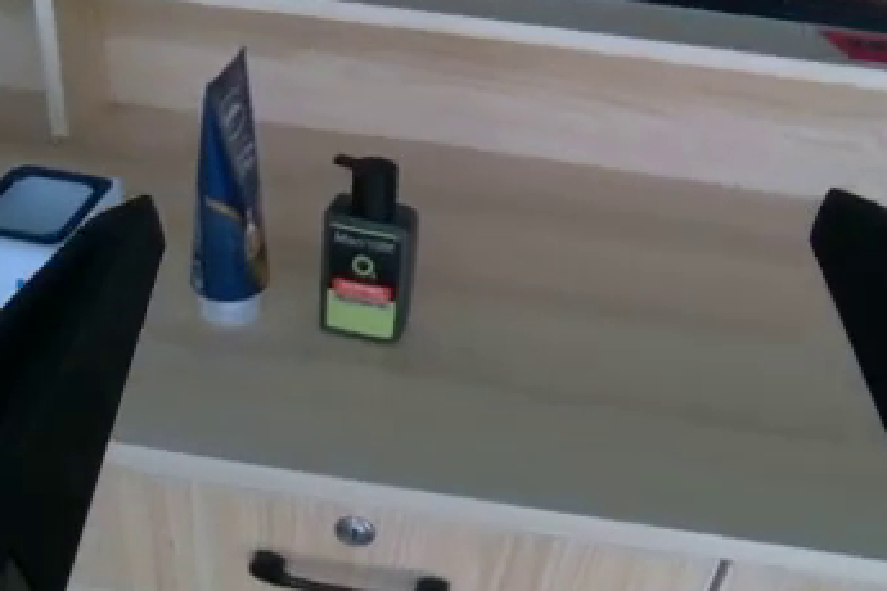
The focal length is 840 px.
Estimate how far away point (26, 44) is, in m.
0.903
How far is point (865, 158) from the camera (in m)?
0.849
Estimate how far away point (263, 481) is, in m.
0.505
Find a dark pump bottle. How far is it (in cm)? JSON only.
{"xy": [368, 245], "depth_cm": 56.5}
